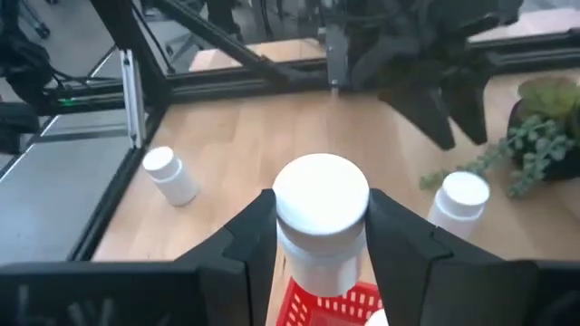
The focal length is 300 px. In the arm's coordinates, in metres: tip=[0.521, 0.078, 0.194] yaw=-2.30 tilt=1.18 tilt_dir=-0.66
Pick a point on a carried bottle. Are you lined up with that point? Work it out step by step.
Carried bottle: at (319, 227)
Spot straight below the gripper: (317, 213)
Error right in the image ≈ 0.001 m
Error up in the image ≈ -0.013 m
Image right, in the arm's axes = (cos(yaw), sin(yaw)) = (cos(-2.30), sin(-2.30)) = (-0.666, -0.746)
Image up, in the arm's axes = (-sin(yaw), cos(yaw)) = (0.746, -0.666)
Move = error right × image right + error up × image up = 0.001 × (-0.666, -0.746) + (-0.013) × (0.746, -0.666) = (-0.010, 0.008) m
New position = tip + move = (0.521, 0.078) + (-0.010, 0.008) = (0.511, 0.086) m
Distance to move = √((-0.010)² + 0.008²) = 0.013 m
Lined up (within 0.02 m)? 0.013 < 0.02, so yes
